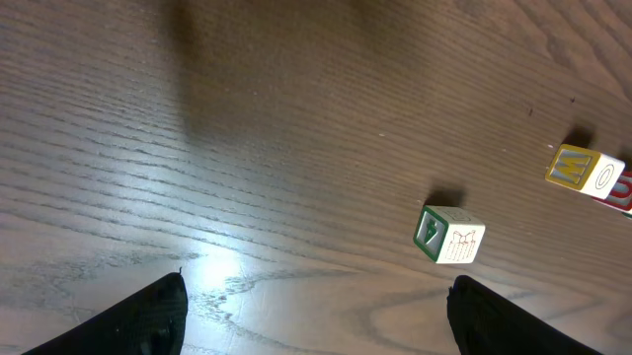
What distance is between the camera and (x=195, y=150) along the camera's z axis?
17.0 centimetres

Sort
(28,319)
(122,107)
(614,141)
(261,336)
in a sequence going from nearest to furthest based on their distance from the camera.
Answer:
(122,107), (28,319), (261,336), (614,141)

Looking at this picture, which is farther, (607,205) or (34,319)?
(607,205)

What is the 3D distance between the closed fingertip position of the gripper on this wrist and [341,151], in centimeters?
11.2

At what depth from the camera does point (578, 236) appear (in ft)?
0.95

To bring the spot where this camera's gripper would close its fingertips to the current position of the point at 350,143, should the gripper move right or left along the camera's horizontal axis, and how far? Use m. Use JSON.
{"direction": "right", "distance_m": 0.020}

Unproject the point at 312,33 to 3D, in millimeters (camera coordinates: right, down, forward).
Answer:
(-3, -76, 167)

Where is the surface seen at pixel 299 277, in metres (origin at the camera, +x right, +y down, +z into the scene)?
(-0.012, 0.067, 0.217)

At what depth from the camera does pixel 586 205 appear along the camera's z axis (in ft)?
0.92

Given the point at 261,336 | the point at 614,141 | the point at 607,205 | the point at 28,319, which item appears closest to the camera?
the point at 28,319

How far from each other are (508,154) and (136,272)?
0.26 m

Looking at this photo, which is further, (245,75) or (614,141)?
(614,141)

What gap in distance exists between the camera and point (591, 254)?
12.08 inches

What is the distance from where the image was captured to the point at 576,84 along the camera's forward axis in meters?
0.23

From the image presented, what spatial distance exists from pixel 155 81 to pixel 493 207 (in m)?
0.24

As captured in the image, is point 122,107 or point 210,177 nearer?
point 122,107

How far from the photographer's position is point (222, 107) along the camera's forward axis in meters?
0.17

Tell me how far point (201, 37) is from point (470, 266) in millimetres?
254

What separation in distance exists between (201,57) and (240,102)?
2.8 centimetres

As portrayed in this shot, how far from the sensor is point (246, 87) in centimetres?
16.7

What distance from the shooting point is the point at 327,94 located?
0.18 m

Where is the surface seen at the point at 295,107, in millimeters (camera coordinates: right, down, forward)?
(-12, -39, 178)

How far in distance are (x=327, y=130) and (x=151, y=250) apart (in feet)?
0.40

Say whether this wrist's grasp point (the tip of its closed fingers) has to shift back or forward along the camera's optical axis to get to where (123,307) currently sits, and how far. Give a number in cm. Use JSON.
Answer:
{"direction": "back", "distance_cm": 2.5}

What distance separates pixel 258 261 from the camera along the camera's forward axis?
0.20 m

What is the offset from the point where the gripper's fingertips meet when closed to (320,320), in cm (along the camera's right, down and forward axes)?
(0.3, 7.1, 14.0)

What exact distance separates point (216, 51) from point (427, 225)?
0.17 meters
